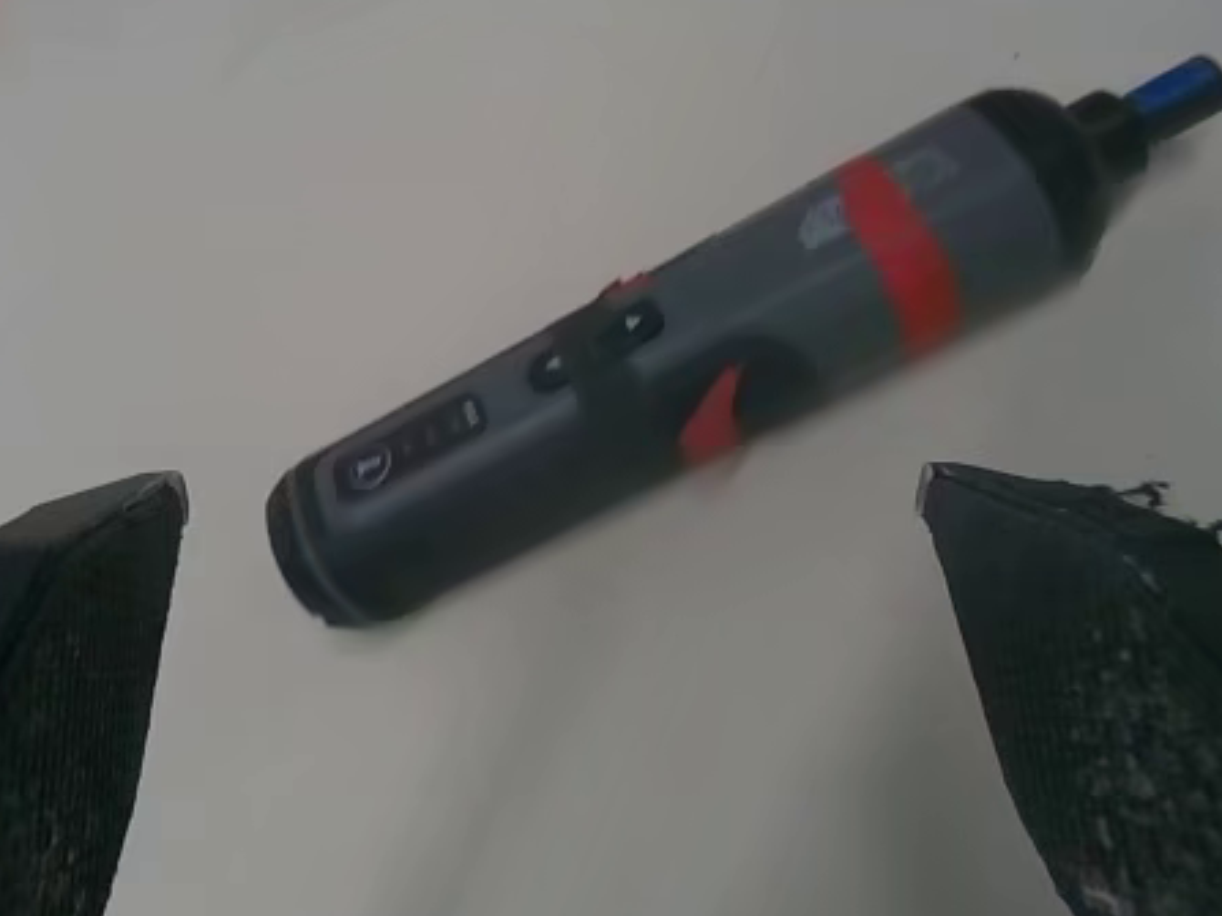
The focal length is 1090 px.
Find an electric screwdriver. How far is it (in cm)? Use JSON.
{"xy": [980, 209], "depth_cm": 16.2}
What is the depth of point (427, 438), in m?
0.184
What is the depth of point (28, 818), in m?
0.067
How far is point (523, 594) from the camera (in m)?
0.196
